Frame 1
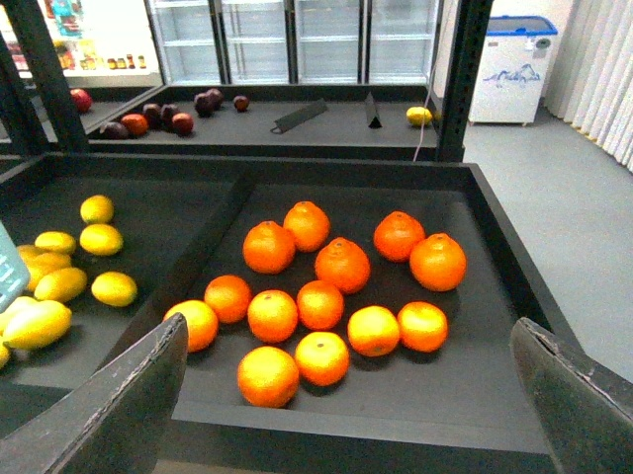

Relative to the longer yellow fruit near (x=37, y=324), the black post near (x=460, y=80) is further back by 36 centimeters.
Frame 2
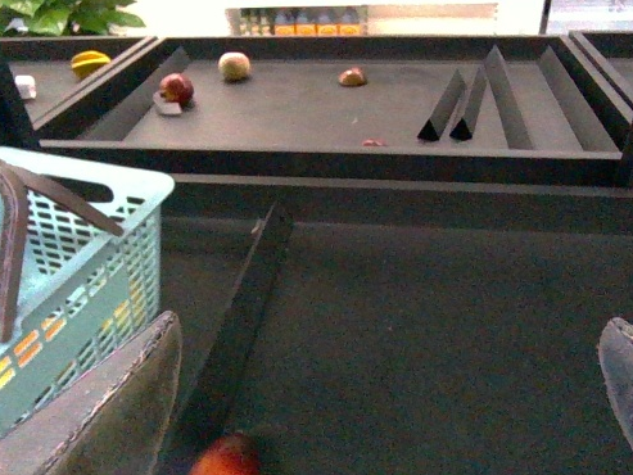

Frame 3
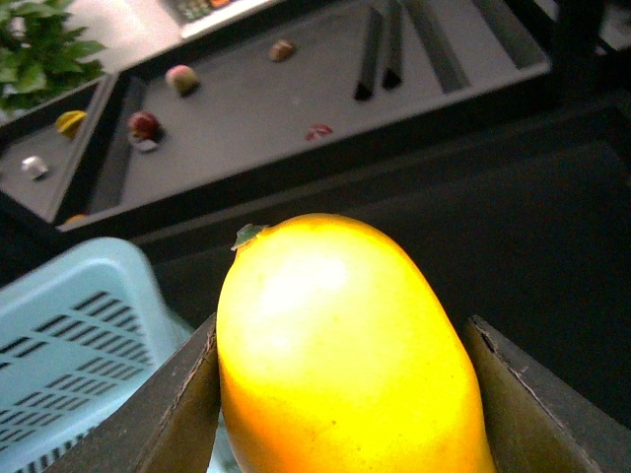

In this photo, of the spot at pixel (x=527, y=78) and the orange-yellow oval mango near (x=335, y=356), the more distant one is the spot at pixel (x=527, y=78).
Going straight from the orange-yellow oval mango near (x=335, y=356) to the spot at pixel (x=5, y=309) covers 26 centimeters.
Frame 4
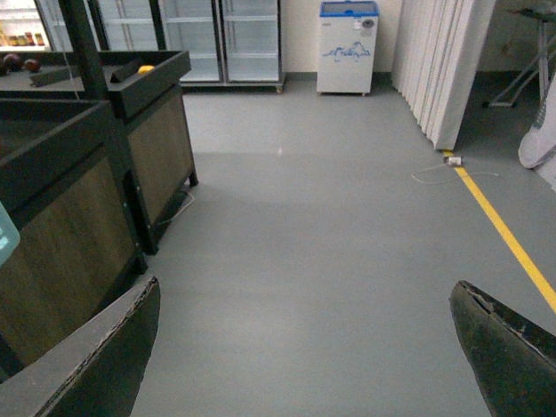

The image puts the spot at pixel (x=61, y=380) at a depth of 6 centimeters.
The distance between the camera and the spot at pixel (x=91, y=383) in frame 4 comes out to 7 centimeters.
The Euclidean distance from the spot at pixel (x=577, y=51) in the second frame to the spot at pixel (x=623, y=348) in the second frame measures 140 centimeters.
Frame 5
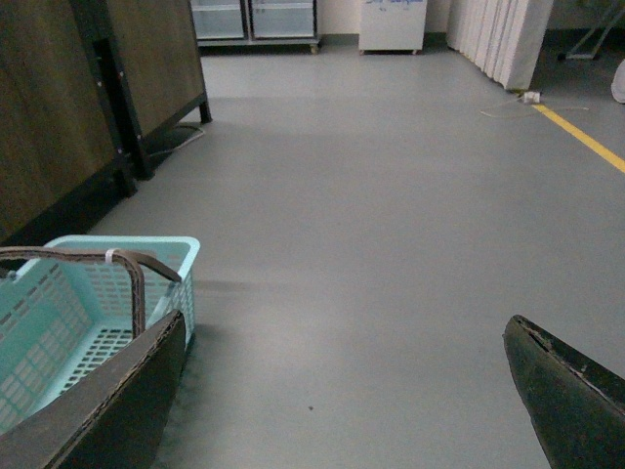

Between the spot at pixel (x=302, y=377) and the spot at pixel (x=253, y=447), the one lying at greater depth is the spot at pixel (x=302, y=377).
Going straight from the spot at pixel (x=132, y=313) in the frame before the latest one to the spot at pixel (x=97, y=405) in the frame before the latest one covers 2 centimeters.
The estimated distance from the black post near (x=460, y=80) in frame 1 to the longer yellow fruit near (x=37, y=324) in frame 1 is 99 centimeters.
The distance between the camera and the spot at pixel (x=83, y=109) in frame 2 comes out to 119 centimeters.
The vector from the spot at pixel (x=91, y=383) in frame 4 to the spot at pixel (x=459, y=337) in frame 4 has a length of 9 centimeters.
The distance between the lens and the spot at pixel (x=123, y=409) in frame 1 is 7 centimeters.
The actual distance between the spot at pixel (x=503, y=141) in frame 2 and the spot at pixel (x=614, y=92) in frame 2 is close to 25 centimeters.
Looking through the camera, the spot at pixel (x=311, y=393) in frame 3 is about 7 centimeters away.
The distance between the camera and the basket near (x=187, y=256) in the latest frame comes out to 63 centimeters.
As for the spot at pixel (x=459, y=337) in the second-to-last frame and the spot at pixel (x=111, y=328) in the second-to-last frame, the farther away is the spot at pixel (x=459, y=337) in the second-to-last frame.
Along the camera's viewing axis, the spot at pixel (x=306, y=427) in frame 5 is 63 centimeters out.
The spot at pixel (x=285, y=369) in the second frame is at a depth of 60 centimeters.
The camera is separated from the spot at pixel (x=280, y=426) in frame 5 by 63 centimeters.
